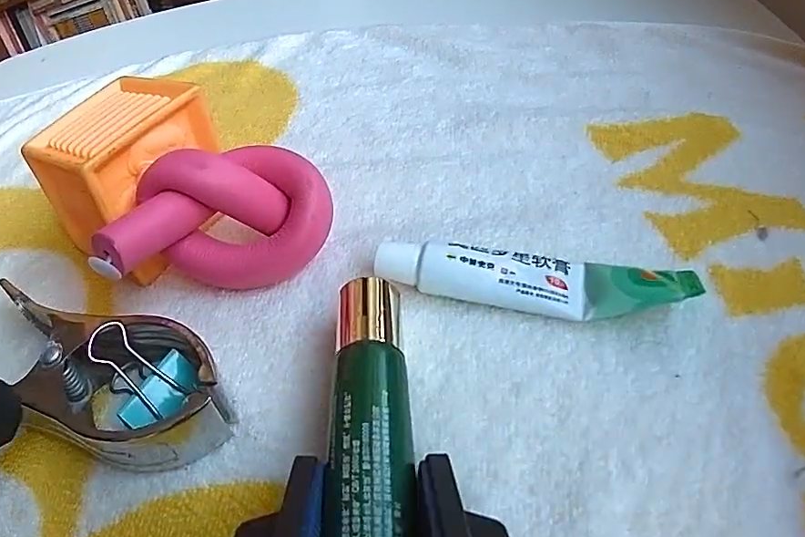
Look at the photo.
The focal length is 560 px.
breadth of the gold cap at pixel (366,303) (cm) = 1.5
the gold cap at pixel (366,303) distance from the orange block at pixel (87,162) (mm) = 95
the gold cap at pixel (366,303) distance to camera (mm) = 148
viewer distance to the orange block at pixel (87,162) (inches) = 5.9
